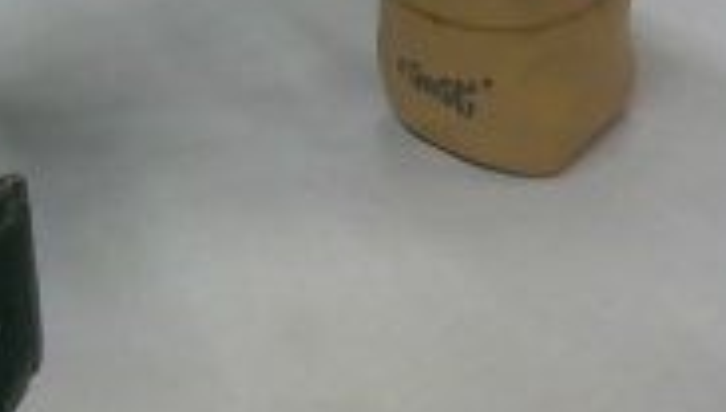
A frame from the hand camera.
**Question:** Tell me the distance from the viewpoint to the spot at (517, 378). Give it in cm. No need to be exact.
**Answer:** 23 centimetres.

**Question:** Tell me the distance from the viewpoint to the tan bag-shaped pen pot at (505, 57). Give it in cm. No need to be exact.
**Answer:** 25 centimetres.

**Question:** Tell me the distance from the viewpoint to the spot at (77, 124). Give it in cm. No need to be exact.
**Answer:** 35 centimetres.

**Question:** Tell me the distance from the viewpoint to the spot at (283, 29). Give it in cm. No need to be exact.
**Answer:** 38 centimetres.

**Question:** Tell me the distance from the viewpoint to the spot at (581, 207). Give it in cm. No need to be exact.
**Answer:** 27 centimetres.

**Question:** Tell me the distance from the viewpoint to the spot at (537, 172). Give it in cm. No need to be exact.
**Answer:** 28 centimetres.

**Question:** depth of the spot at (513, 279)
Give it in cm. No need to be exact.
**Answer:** 25 centimetres.

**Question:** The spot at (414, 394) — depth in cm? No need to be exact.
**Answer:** 23 centimetres.

